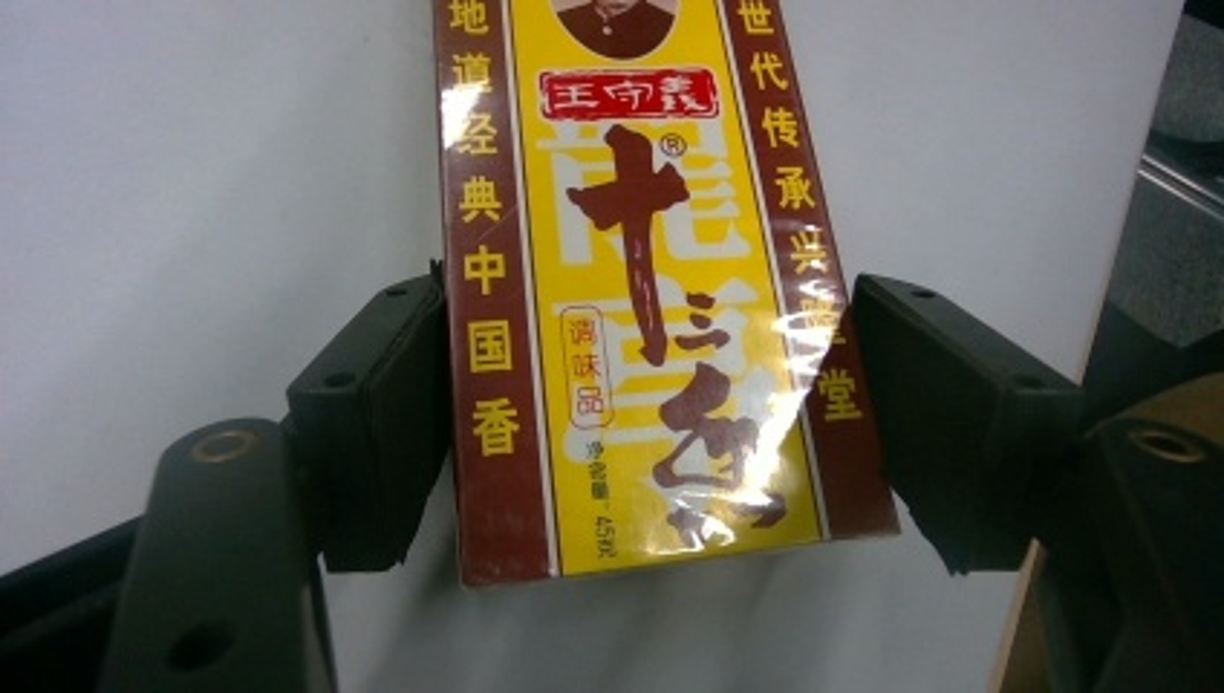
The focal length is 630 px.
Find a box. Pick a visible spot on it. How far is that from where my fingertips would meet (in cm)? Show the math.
Where the fingertips would meet: pixel (667, 358), depth ≈ 11.2 cm
Box: pixel (665, 425), depth ≈ 8.0 cm
Ahead = object depth − fingertip depth = 8.0 − 11.2 = -3.2 cm
Right of the fingertips ≈ -0.3 cm
Down from the fingertips ≈ 0.8 cm
Distance = √(ahead² + right² + down²) = √((-3.2)² + (-0.3)² + 0.8²) = 3.3 cm
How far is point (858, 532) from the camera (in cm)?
8.0
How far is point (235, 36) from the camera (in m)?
0.12
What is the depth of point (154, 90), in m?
0.11
